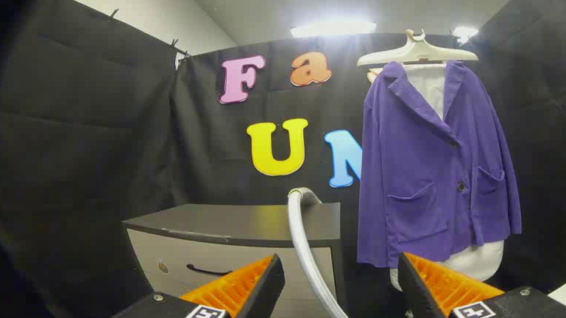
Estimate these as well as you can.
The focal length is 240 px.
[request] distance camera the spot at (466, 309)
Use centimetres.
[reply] Maybe 5.4 cm.
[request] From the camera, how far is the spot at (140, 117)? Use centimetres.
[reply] Its depth is about 106.6 cm.
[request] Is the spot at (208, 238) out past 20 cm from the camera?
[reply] yep
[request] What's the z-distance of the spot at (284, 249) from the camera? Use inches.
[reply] Approximately 15.8 in.
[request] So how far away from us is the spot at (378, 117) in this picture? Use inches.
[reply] The spot at (378, 117) sits about 21.4 in away.
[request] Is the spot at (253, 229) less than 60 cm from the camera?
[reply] yep
